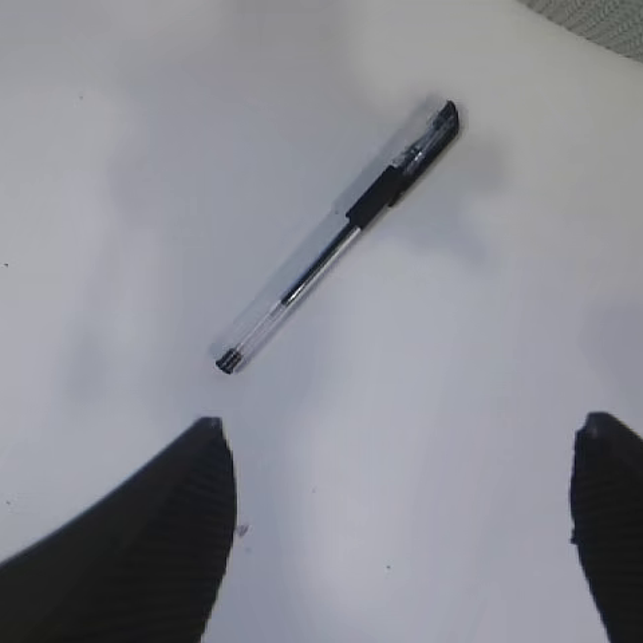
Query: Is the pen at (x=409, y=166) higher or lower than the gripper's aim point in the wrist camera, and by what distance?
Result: up: 0.8 centimeters
